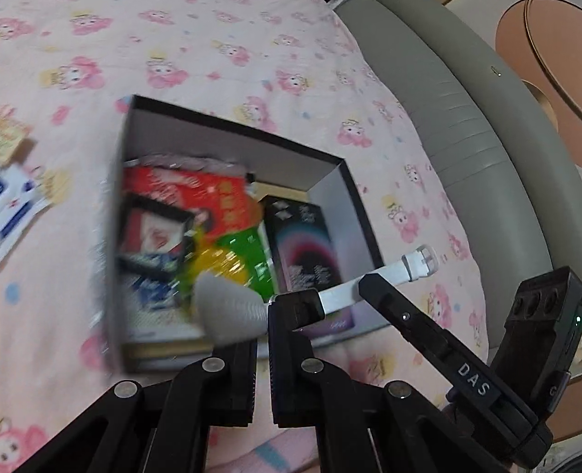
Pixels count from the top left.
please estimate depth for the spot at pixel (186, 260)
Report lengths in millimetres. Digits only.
202

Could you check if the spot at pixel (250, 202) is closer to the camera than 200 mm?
No.

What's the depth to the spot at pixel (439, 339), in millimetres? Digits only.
127

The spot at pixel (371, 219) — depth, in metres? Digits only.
0.483

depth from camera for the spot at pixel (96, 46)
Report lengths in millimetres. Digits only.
291

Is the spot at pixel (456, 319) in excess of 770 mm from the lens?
No.

